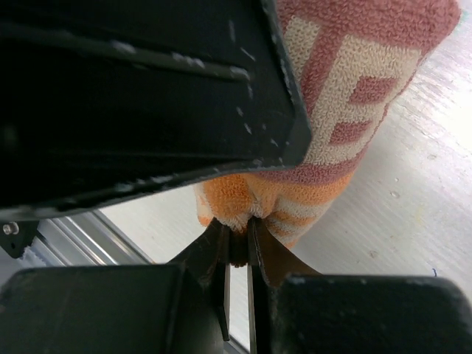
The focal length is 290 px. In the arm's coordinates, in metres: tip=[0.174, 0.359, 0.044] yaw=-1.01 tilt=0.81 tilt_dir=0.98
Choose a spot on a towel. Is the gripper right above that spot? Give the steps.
Towel: pixel (358, 51)
Going straight down, the gripper lands at: (261, 203)
Gap right in the picture ≈ 0.055 m
Gap up in the picture ≈ 0.063 m
Picture right, in the arm's axes = (cos(yaw), sin(yaw)) = (cos(-1.01), sin(-1.01)) = (0.532, -0.847)
Picture up, in the arm's axes = (-sin(yaw), cos(yaw)) = (0.847, 0.532)
Move = gap right × picture right + gap up × picture up = 0.055 × (0.532, -0.847) + 0.063 × (0.847, 0.532) = (0.083, -0.013) m
Goal = tip + move = (0.174, 0.359) + (0.083, -0.013) = (0.257, 0.346) m
Length of the move = √(0.083² + (-0.013)²) = 0.084 m
Lined up (within 0.02 m)? 0.084 ≥ 0.02, so no
